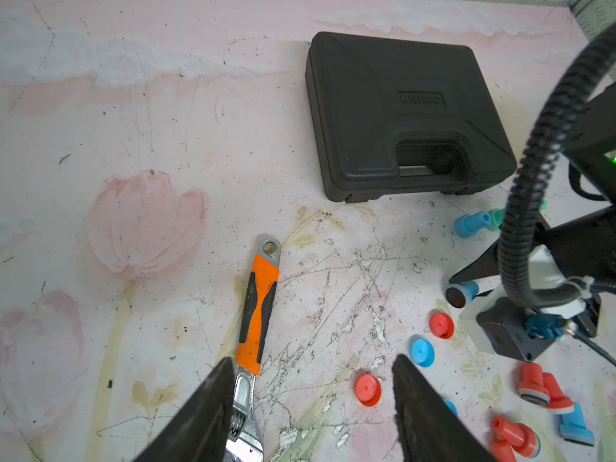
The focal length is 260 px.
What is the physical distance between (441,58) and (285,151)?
0.758 feet

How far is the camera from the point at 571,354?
1.042ft

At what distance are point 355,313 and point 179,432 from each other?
0.235 m

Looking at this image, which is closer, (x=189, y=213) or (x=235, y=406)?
(x=235, y=406)

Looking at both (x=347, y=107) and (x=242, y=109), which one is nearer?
(x=347, y=107)

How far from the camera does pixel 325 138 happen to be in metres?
0.278

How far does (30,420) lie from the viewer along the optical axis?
0.699 ft

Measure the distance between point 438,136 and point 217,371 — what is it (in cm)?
30.6

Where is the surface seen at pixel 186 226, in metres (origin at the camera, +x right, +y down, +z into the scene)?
(-0.126, -0.005, 0.274)

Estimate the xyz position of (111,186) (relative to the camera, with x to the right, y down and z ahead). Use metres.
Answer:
(-0.201, -0.043, 0.271)

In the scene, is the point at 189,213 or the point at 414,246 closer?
the point at 189,213

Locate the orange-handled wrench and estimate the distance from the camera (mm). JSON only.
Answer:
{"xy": [258, 315], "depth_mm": 250}

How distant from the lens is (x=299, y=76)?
14.00 inches

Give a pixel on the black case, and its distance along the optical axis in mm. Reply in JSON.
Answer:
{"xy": [398, 116], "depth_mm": 283}

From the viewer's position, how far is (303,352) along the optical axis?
262 mm

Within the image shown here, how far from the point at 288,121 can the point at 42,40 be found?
0.291 metres

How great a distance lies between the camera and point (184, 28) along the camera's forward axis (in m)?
0.341

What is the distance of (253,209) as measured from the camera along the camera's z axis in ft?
0.958

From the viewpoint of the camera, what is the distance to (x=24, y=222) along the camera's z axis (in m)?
0.248
